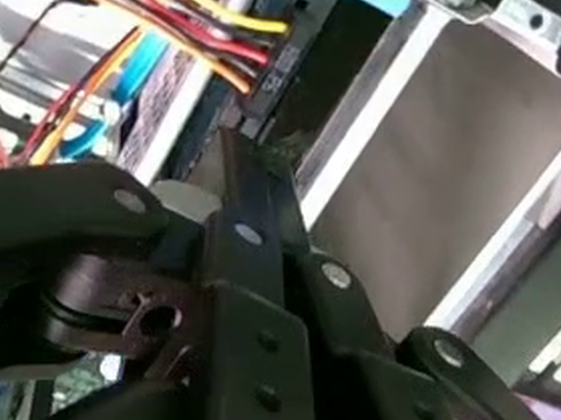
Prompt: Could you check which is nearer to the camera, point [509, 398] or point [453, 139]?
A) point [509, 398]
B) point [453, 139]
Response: A) point [509, 398]

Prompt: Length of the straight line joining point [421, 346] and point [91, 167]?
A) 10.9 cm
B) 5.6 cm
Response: B) 5.6 cm

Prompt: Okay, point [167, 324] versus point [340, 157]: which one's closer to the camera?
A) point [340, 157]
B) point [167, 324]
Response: B) point [167, 324]

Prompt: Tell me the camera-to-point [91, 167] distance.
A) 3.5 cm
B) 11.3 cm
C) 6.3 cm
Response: B) 11.3 cm

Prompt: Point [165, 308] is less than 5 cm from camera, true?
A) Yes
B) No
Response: B) No

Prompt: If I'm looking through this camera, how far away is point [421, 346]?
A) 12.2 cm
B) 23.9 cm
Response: A) 12.2 cm

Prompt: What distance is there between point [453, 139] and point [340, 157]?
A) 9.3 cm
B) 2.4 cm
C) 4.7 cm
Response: A) 9.3 cm

